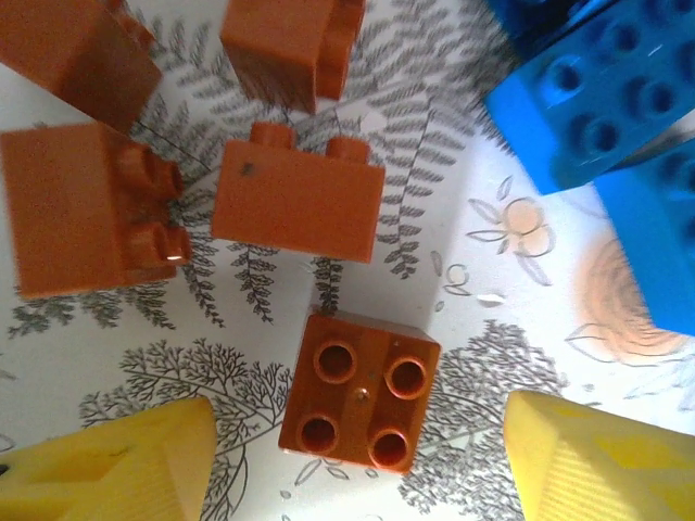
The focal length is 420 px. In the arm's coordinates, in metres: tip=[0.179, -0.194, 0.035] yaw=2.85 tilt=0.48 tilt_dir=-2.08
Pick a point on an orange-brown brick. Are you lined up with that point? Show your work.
Orange-brown brick: at (361, 393)
Going straight down, the gripper lands at: (359, 415)
Offset right in the image: about 0.000 m
Offset up in the image: about 0.005 m
Image right, in the arm's axes = (cos(yaw), sin(yaw)) = (cos(2.85), sin(2.85)) = (-0.958, 0.287)
Image up, in the arm's axes = (-sin(yaw), cos(yaw)) = (-0.287, -0.958)
Move = offset right * image right + offset up * image up = 0.000 * (-0.958, 0.287) + 0.005 * (-0.287, -0.958) = (-0.001, -0.005) m
Goal = tip + move = (0.179, -0.194) + (-0.001, -0.005) = (0.178, -0.199) m
Length of the move = sqrt((-0.001)^2 + (-0.005)^2) = 0.005 m
Lined up (within 0.02 m)? 0.005 < 0.02, so yes
